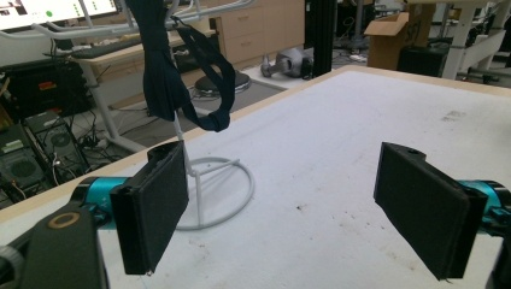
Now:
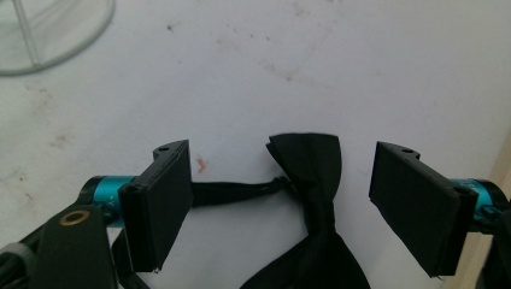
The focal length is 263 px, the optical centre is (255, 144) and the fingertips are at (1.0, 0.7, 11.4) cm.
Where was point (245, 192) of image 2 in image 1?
out of view
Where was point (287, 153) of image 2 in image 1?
out of view
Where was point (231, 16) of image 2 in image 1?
[348, 204]
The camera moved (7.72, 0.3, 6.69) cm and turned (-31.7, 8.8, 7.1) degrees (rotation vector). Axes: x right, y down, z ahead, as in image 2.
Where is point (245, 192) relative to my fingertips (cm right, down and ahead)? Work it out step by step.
In image 1: out of view, so can't triangulate
Depth ≈ 15.6 cm
Right of the camera = (x - centre x) * depth / focal length = (245 - 255) * 15.6 / 263 = -0.6 cm
Down from the camera = (y - centre y) * depth / focal length = (192 - 144) * 15.6 / 263 = 2.8 cm
From the fingertips = (right, down, depth) - fingertips = (-0.6, 2.8, 15.6) - (1.0, 0.7, 11.4) = (-1.6, 2.1, 4.2) cm
Between the fingers? no
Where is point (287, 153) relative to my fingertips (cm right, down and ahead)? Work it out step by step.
In image 1: out of view, so can't triangulate
Depth ≈ 15.7 cm
Right of the camera = (x - centre x) * depth / focal length = (287 - 255) * 15.7 / 263 = 1.9 cm
Down from the camera = (y - centre y) * depth / focal length = (153 - 144) * 15.7 / 263 = 0.5 cm
From the fingertips = (right, down, depth) - fingertips = (1.9, 0.5, 15.7) - (1.0, 0.7, 11.4) = (0.9, -0.2, 4.3) cm
Between the fingers? no
